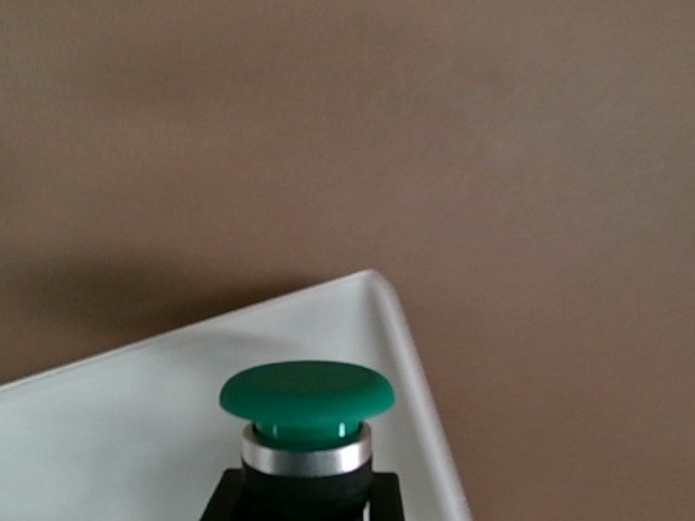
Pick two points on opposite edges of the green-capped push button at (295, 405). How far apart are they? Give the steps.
Real size ≈ 4.0 cm
Opposite edges: (220, 405), (390, 405)
Size in the image = 390 - 220 = 170 px
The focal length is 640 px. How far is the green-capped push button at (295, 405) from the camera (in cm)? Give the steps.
Depth = focal length * real size / size in the image = 640 * 4.0 / 170 = 15.1 cm
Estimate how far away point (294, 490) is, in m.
0.14
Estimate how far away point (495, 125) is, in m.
0.32
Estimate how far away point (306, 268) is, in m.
0.33
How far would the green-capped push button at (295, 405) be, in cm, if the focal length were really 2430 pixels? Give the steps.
Depth = focal length * real size / size in the image = 2430 * 4.0 / 170 = 57.2 cm
